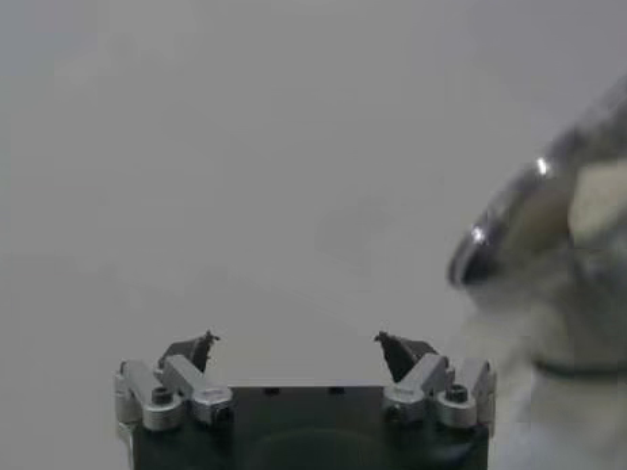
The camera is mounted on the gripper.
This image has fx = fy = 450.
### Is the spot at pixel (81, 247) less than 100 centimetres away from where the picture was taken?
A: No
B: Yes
B

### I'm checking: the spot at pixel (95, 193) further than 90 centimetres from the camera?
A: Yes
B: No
B

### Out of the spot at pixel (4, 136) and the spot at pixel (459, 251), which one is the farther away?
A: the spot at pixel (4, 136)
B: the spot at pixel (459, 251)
A

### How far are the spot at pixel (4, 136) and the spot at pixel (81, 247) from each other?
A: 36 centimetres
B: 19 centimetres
B

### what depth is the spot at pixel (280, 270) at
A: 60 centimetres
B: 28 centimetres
A

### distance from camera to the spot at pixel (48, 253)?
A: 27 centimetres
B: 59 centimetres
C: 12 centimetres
B

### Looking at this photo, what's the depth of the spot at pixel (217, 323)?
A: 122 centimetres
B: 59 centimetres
B

